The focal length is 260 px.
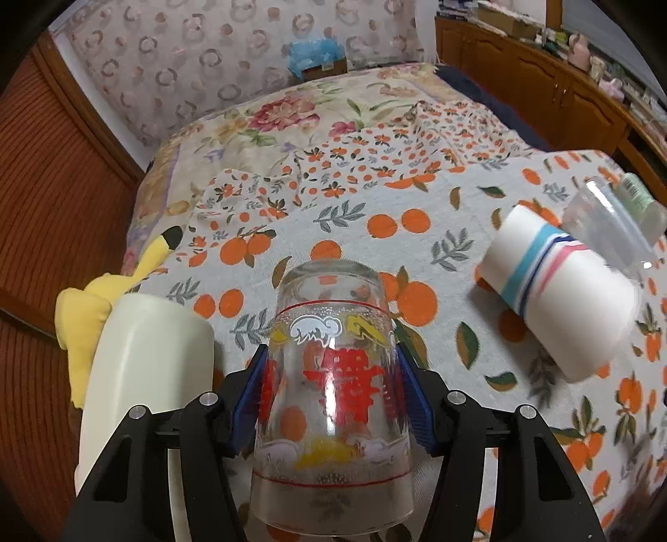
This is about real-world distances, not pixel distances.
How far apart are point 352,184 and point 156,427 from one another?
0.575 metres

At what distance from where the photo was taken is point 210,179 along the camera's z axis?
2.127 feet

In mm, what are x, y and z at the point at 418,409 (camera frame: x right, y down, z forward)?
(29, 43, 77)

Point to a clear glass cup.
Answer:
(332, 388)

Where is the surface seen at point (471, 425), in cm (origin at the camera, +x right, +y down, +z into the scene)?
(4.2, 4.3, 6.1)

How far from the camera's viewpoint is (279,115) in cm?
78.8

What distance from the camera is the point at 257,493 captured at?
6.2 centimetres

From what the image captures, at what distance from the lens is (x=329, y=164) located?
60.1 centimetres

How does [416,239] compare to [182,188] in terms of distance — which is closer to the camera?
[416,239]

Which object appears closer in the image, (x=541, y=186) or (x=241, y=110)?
(x=541, y=186)

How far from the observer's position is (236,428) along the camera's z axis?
0.067 m

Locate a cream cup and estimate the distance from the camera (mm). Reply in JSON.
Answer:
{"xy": [146, 375], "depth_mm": 89}

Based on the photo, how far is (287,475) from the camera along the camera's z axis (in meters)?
0.062

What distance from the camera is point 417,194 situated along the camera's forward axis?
179 mm

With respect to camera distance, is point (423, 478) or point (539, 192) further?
point (539, 192)

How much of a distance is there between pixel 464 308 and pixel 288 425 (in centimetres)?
11.7

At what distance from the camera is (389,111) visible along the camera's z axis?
674mm

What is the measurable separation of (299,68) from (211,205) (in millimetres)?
1323

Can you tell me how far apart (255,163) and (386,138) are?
0.378 metres
